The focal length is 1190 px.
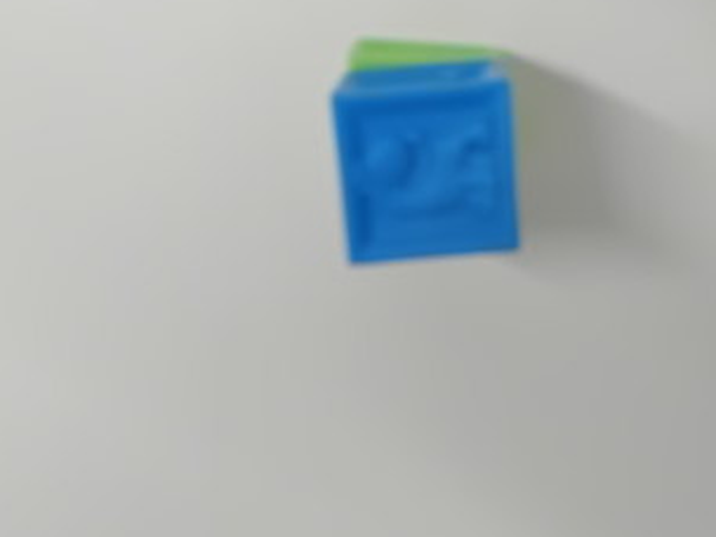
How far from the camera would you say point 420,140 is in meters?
0.362

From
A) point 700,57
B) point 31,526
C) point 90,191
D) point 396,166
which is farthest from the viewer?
point 31,526

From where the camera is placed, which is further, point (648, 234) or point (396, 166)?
point (648, 234)

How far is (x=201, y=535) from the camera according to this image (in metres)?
0.508

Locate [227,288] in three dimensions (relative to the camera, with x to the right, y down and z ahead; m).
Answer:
(-0.052, 0.008, 0.480)

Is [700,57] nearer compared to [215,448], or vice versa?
[700,57]

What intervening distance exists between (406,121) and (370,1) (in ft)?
0.342

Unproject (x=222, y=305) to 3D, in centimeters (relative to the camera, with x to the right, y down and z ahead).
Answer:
(-5.4, 1.5, 48.2)

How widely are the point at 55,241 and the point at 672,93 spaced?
0.247 m

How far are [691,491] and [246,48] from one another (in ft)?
0.832

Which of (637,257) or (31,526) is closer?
(637,257)

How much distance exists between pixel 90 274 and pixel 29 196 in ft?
0.124

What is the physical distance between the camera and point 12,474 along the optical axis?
19.91 inches

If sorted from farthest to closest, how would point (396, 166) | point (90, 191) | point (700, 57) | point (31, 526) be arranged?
point (31, 526) > point (90, 191) > point (700, 57) > point (396, 166)

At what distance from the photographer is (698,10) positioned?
0.441 metres

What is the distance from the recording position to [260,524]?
505 millimetres

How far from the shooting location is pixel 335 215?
0.470m

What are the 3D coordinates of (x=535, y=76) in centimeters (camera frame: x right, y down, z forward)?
(6.8, -7.3, 45.1)

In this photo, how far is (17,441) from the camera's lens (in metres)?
0.502

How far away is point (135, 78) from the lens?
1.517 feet

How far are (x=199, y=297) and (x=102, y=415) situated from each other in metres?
0.065

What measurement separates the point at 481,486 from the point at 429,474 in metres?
0.022

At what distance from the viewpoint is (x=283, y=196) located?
47.0cm
